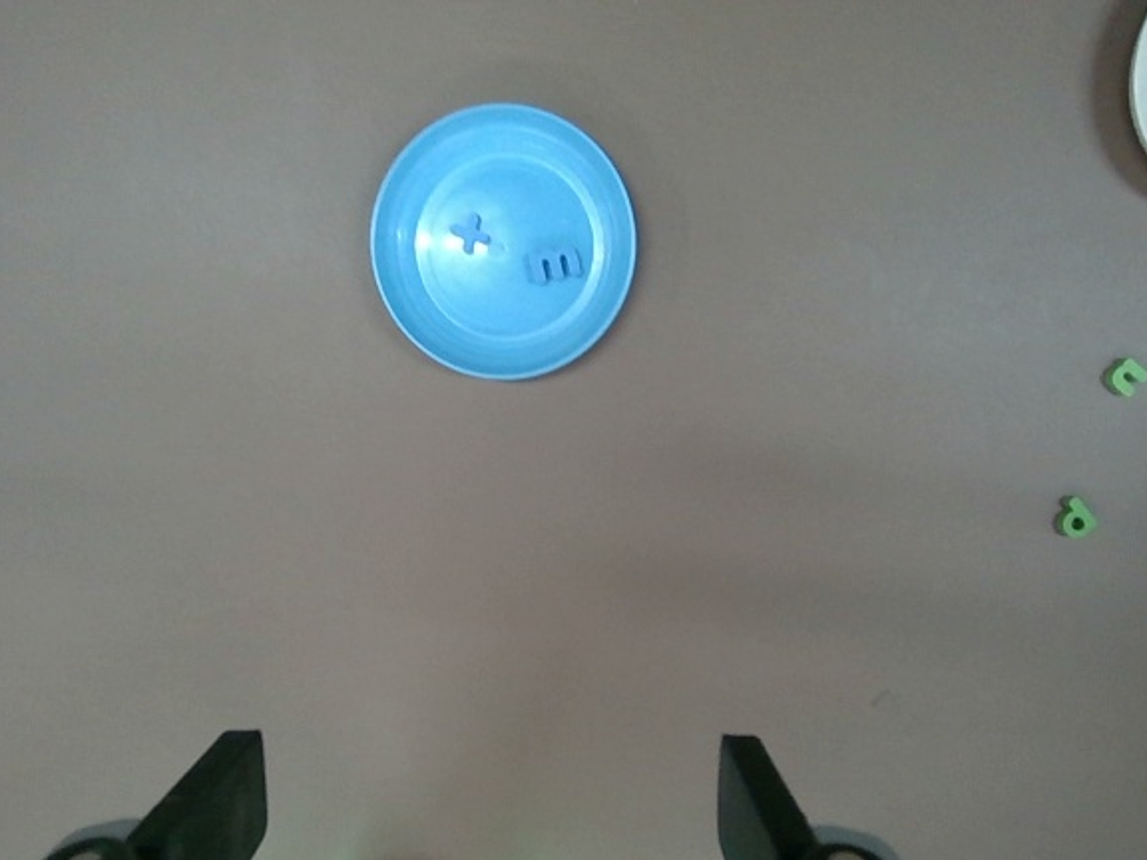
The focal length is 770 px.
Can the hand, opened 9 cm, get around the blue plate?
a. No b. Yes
a
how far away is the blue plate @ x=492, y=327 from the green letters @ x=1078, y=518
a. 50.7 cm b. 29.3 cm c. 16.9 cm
a
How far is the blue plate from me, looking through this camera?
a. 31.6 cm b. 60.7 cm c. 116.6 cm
b
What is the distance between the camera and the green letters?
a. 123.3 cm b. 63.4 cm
b
